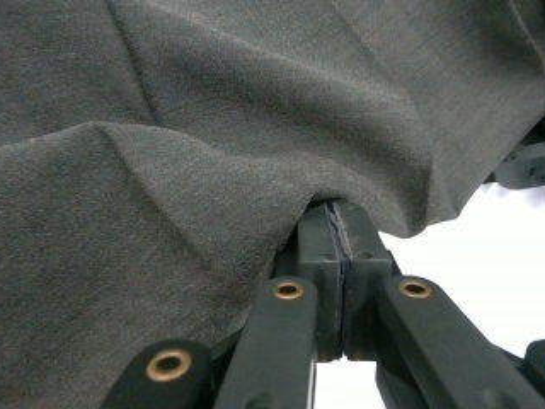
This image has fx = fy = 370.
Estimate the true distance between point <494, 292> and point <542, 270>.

The estimated distance from point <542, 270> to point <494, 292> is 49 mm.

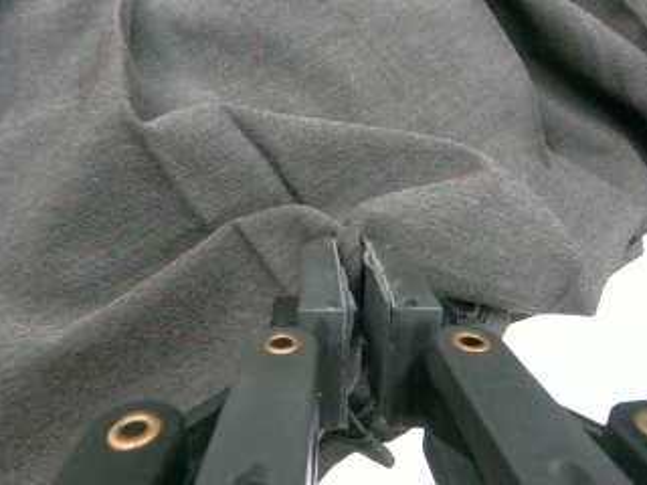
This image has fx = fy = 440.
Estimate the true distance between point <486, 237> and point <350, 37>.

The estimated distance from point <350, 37> to point <486, 237> is 106 mm.

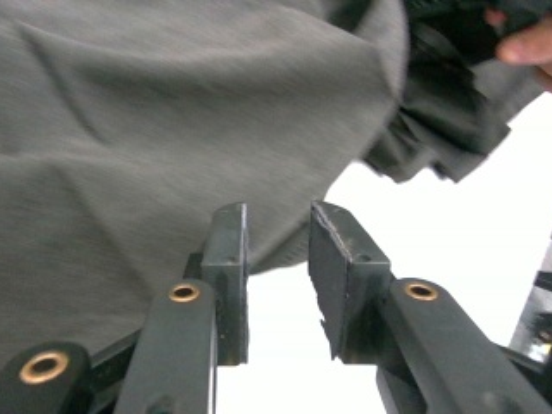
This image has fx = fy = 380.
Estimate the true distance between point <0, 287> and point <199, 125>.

The estimated distance from point <199, 125> to point <0, 287> is 125 mm.

